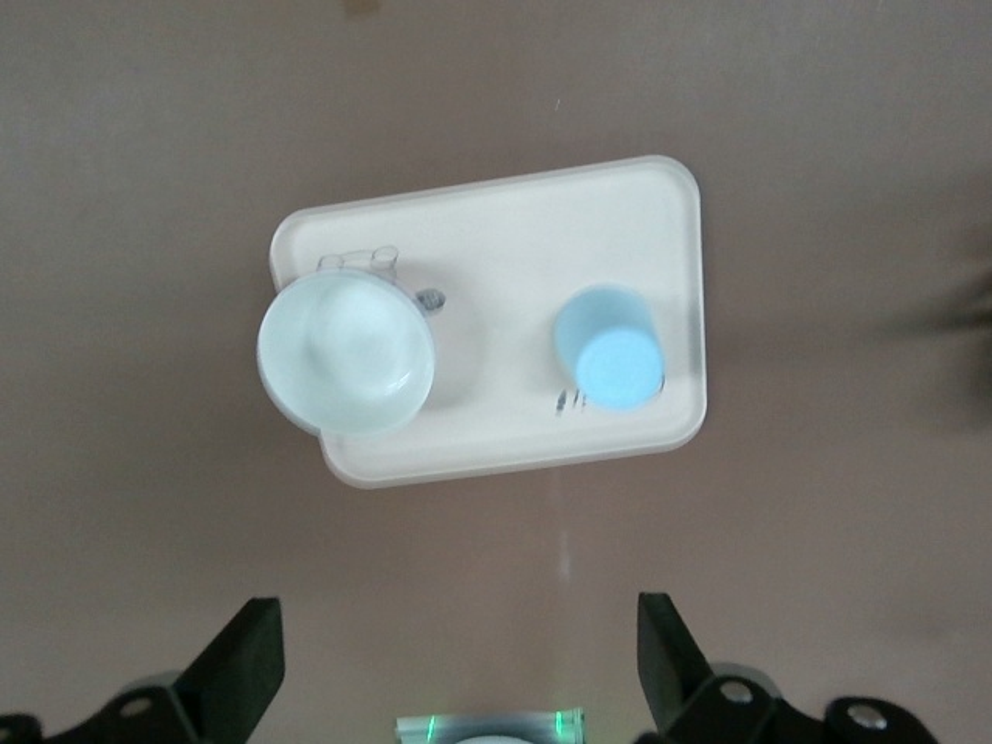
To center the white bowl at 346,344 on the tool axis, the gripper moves 4.1 inches to the left and 2.5 inches up.
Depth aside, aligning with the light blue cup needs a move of 3.0 inches to the right and 2.6 inches up.
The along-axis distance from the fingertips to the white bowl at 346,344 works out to 11.3 inches.
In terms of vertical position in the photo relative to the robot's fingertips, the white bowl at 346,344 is further up.
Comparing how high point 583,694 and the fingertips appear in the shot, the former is lower.
